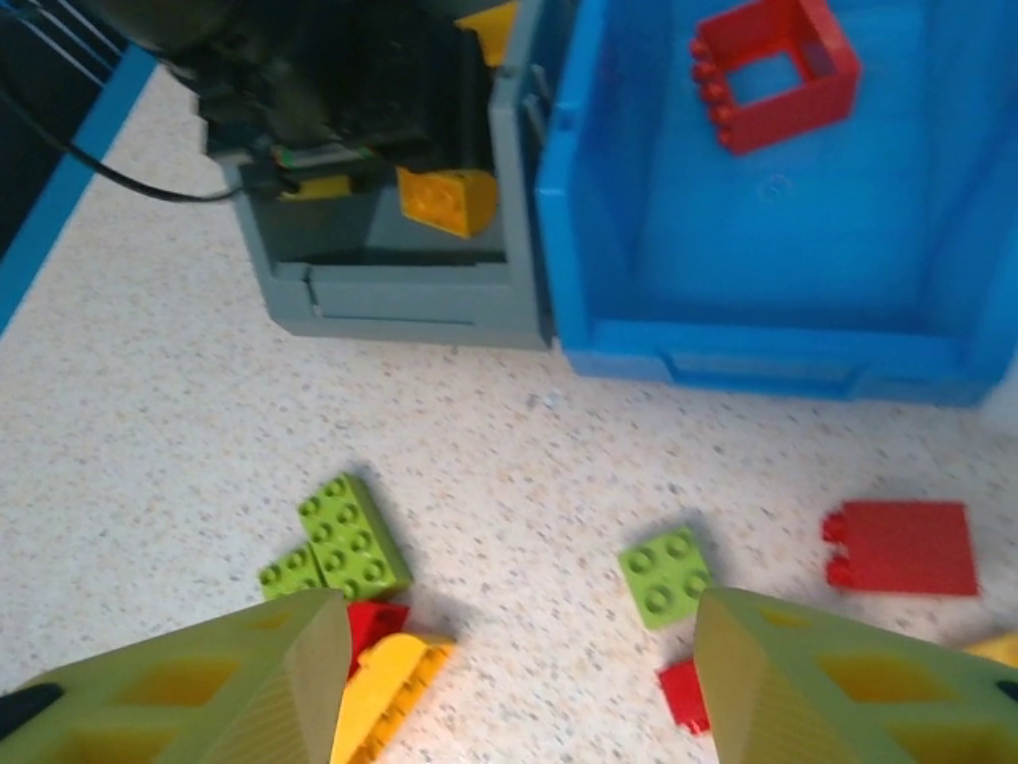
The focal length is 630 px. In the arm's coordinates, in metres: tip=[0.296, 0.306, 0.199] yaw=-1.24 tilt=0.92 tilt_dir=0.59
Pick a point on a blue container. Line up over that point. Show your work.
Blue container: pixel (605, 239)
Spot straight below the gripper: (667, 646)
Error right in the image ≈ 0.000 m
Error up in the image ≈ 0.156 m
Image right, in the arm's axes = (cos(yaw), sin(yaw)) = (cos(-1.24), sin(-1.24)) = (0.325, -0.946)
Image up, in the arm's axes = (-sin(yaw), cos(yaw)) = (0.946, 0.325)
Move = error right × image right + error up × image up = 0.000 × (0.325, -0.946) + 0.156 × (0.946, 0.325) = (0.148, 0.051) m
New position = tip + move = (0.296, 0.306) + (0.148, 0.051) = (0.444, 0.357) m
Distance to move = √(0.148² + 0.051²) = 0.157 m
Lined up to begin with (within 0.02 m)? 0.157 ≥ 0.02, so no
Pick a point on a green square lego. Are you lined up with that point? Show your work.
Green square lego: pixel (667, 575)
Spot straight below the gripper: (667, 646)
Error right in the image ≈ 0.006 m
Error up in the image ≈ 0.026 m
Image right, in the arm's axes = (cos(yaw), sin(yaw)) = (cos(-1.24), sin(-1.24)) = (0.325, -0.946)
Image up, in the arm's axes = (-sin(yaw), cos(yaw)) = (0.946, 0.325)
Move = error right × image right + error up × image up = 0.006 × (0.325, -0.946) + 0.026 × (0.946, 0.325) = (0.027, 0.003) m
New position = tip + move = (0.296, 0.306) + (0.027, 0.003) = (0.323, 0.309) m
Distance to move = √(0.027² + 0.003²) = 0.027 m
Lined up (within 0.02 m)? 0.027 ≥ 0.02, so no
